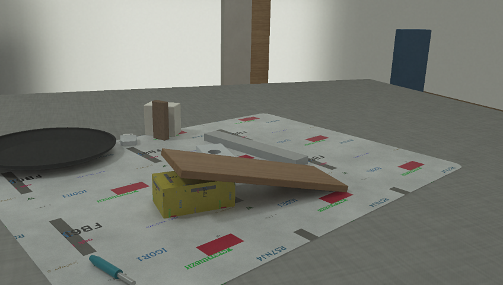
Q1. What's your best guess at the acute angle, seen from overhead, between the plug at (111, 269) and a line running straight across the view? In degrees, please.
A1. about 39 deg

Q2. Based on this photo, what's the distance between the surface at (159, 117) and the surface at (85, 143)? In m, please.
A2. about 0.11 meters

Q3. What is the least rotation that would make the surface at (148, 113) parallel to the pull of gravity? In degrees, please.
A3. about 0 deg

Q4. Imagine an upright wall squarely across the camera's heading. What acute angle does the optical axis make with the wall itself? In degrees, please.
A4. about 73 deg

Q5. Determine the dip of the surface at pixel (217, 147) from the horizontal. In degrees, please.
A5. about 2 deg

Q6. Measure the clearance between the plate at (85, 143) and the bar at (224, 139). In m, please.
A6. about 0.13 meters

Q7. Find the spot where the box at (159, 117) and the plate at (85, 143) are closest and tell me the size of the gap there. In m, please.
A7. about 0.06 meters

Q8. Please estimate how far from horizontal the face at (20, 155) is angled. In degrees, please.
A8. about 0 deg

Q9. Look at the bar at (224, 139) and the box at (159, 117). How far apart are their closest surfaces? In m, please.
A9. about 0.05 meters

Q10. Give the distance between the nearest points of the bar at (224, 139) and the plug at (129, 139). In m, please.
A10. about 0.10 meters

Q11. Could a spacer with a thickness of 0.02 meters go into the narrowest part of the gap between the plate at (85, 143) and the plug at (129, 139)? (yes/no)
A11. no

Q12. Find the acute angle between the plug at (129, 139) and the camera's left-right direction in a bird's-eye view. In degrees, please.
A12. about 74 deg

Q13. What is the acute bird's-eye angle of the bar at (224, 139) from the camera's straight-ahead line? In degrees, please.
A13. about 48 deg

